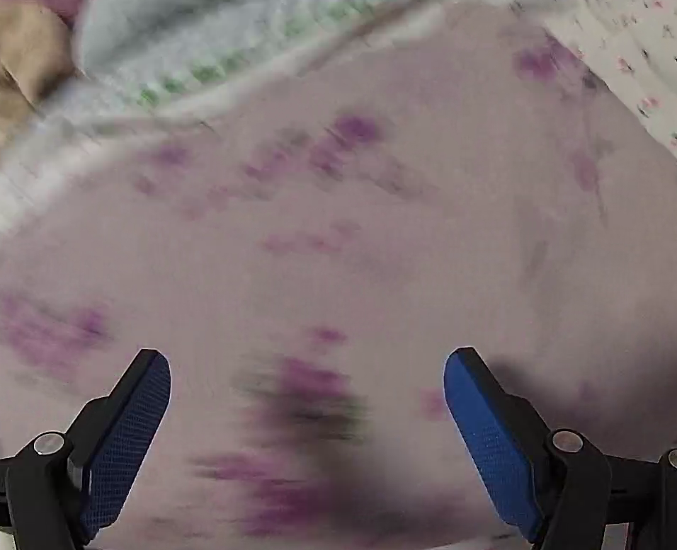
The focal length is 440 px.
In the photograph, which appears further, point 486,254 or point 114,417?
point 486,254

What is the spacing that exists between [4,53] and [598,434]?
0.942m

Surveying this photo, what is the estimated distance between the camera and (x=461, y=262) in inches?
6.65

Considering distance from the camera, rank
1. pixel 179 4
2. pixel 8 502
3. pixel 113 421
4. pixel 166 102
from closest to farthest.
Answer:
pixel 8 502 → pixel 113 421 → pixel 166 102 → pixel 179 4

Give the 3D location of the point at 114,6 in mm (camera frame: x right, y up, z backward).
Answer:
(-337, 402, -504)

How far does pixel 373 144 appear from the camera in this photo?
218 millimetres

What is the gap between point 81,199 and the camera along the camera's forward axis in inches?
12.42

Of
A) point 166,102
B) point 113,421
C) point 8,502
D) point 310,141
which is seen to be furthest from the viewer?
point 166,102

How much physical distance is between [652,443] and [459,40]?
23.8 centimetres

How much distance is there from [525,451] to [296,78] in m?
0.294

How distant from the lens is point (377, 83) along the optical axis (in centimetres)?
23.9

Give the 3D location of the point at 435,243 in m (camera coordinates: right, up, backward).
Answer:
(0.040, 0.013, -0.177)

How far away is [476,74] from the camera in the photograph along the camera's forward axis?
0.713ft

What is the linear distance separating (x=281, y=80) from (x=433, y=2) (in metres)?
0.161

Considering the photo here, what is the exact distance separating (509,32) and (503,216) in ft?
0.469

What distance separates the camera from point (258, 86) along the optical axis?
31.9 centimetres

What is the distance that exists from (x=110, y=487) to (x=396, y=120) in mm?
207

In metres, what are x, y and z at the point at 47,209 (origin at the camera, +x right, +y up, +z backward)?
(-0.265, 0.055, -0.331)

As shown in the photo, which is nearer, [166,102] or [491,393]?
[491,393]

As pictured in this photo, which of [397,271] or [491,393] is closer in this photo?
[491,393]

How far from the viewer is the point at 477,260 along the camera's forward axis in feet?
0.547

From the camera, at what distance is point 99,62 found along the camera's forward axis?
550 mm

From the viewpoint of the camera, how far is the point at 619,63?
250 mm
